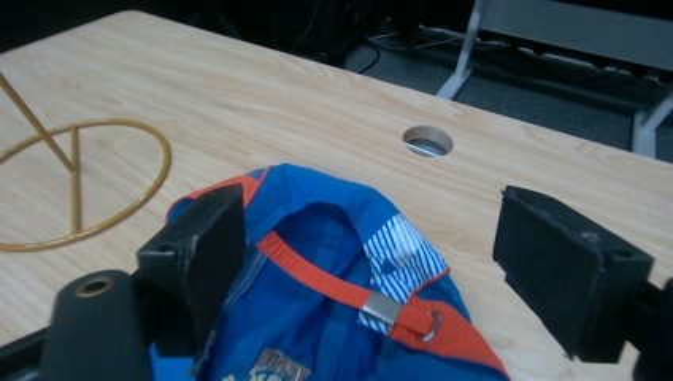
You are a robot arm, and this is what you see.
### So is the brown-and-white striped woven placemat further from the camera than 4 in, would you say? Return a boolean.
Not in frame.

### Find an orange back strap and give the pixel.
(318, 275)

